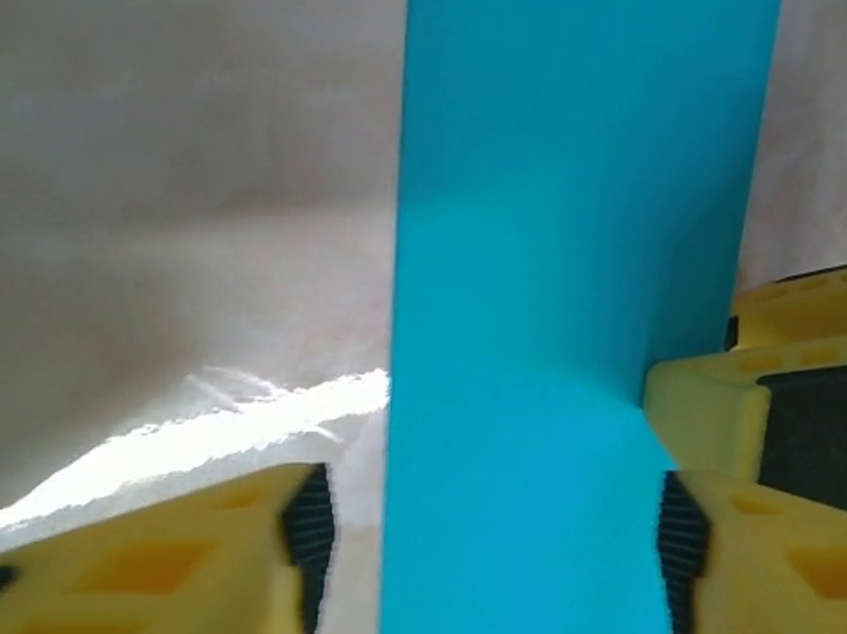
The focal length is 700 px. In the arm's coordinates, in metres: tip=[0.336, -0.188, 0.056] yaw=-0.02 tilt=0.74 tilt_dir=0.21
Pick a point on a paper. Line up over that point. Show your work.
Paper: pixel (586, 79)
Where the gripper would land: (337, 385)
Error right in the picture ≈ 0.058 m
Error up in the picture ≈ 0.051 m
Picture right, in the arm's axes = (cos(yaw), sin(yaw)) = (cos(-0.02), sin(-0.02)) = (1.000, -0.020)
Picture up, in the arm's axes = (-sin(yaw), cos(yaw)) = (0.020, 1.000)
Move = error right × picture right + error up × picture up = 0.058 × (1.000, -0.020) + 0.051 × (0.020, 1.000) = (0.059, 0.050) m
New position = tip + move = (0.336, -0.188) + (0.059, 0.050) = (0.395, -0.138) m
Distance to move = √(0.059² + 0.050²) = 0.077 m
Lined up before the move (within 0.02 m)? 0.077 ≥ 0.02, so no
